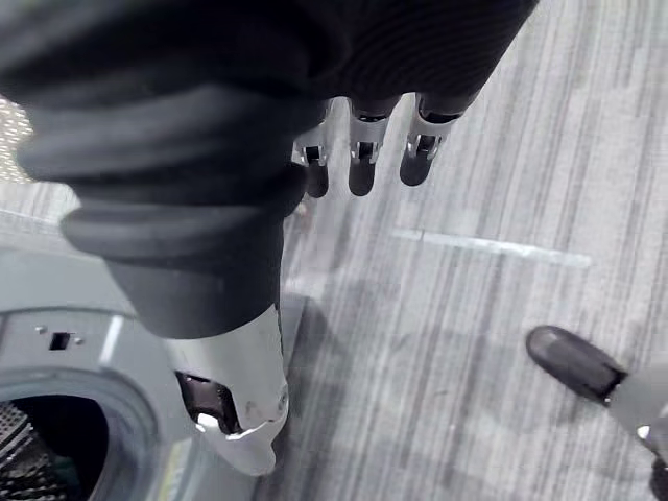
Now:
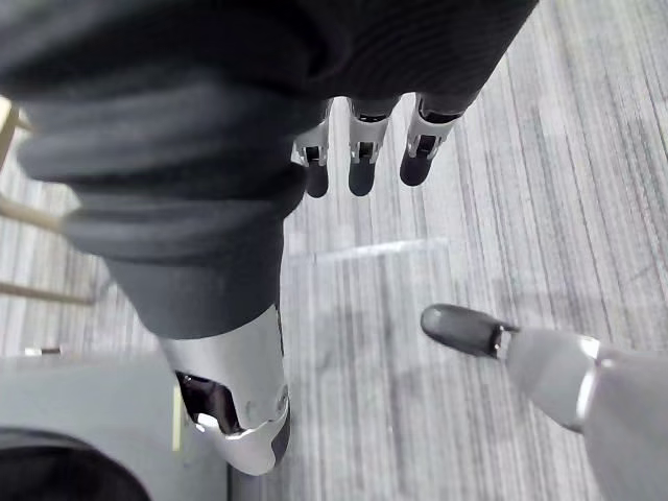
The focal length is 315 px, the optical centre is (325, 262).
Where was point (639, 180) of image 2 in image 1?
out of view
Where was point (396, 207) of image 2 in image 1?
[539, 206]
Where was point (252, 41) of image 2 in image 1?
on the gripper
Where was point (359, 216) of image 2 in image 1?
[490, 205]
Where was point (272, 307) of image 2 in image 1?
on the gripper
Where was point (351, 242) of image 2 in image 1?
[471, 230]
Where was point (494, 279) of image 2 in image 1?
[632, 321]
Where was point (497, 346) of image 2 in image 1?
[611, 394]
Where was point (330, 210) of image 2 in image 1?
[455, 188]
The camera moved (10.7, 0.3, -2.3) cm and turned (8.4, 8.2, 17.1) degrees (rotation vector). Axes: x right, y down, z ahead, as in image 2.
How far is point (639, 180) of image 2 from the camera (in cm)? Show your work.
In image 1: out of view, so can't triangulate
Depth by eye: about 48.0 cm
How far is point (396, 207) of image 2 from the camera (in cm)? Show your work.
In image 1: (539, 206)
Lens distortion: small
Without the rotation = (539, 206) rotated by (-8.4, -8.2, -17.1) degrees = (458, 207)
Shift in x = 458 - 396 = 62 px
Pixels from centre = 458 - 325 = 133 px
Depth = (focal length * move right - pixels from centre * move ahead) / shift = (315 * 10.7 - 133 * (-2.3)) / 62 = (3370.5 - (-305.9)) / 62 = 3676.4 / 62 = 59.3 cm
